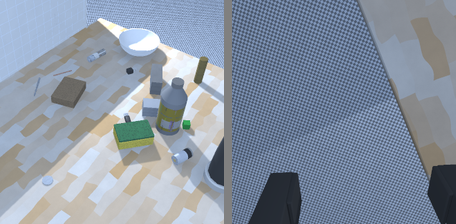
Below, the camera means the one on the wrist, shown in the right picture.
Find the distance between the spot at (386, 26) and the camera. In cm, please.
35.1 centimetres
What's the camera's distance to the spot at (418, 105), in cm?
37.6 centimetres
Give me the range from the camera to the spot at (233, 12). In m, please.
1.079 metres
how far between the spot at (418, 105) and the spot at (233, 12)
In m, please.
1.022 metres
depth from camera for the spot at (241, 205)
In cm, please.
131.6 centimetres
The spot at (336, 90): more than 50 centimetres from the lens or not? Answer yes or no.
yes
